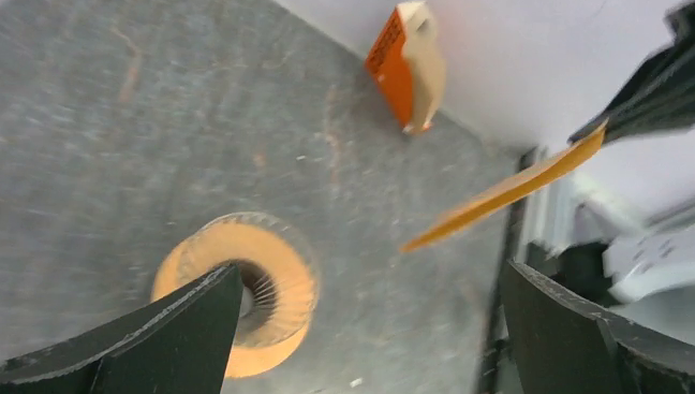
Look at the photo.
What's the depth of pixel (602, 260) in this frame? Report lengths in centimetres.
53.9 centimetres.

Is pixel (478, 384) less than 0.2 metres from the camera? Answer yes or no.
No

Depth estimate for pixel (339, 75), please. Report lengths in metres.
Maybe 0.715 metres.

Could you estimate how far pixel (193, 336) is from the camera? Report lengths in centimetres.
About 11.0 centimetres.

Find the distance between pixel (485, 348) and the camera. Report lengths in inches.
Its depth is about 23.6 inches.

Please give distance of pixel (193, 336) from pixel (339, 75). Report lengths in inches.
Close to 25.3 inches.

